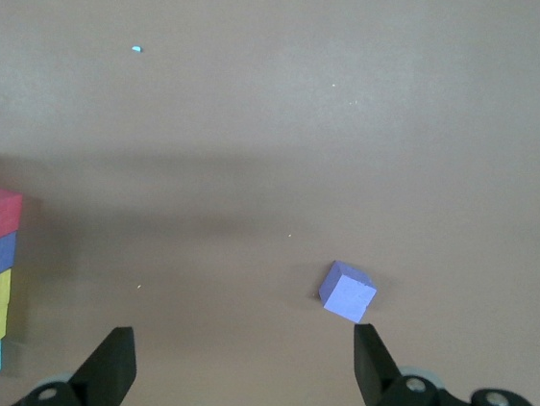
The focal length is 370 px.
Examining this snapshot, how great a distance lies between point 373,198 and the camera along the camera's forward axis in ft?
1.867

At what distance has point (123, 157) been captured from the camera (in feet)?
1.839

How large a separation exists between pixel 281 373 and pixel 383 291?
8.80 inches

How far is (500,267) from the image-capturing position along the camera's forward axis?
591 millimetres

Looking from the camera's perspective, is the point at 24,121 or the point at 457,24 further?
the point at 24,121

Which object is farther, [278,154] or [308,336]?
[308,336]

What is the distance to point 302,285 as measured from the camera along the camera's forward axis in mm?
602

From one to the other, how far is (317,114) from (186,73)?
0.652 feet

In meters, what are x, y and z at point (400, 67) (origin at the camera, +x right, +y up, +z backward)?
(0.187, 0.194, -0.526)

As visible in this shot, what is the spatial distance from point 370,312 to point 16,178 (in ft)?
1.962

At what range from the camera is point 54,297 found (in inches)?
24.16

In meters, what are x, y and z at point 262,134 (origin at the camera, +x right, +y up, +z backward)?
(-0.011, 0.102, -0.550)

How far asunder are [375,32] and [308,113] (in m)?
0.145

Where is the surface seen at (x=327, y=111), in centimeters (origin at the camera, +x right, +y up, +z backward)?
(8.4, 13.4, -54.1)

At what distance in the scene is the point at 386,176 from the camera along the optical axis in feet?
1.841

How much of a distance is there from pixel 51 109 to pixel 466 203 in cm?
64.3

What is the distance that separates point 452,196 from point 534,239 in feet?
0.501

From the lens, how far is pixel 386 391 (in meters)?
0.110

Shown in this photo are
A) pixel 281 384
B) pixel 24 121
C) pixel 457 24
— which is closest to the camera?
pixel 457 24

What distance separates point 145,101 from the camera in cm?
54.2

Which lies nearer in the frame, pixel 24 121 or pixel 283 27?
pixel 283 27

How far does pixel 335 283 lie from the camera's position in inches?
21.55

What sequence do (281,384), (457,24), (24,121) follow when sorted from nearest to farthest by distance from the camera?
(457,24) < (24,121) < (281,384)
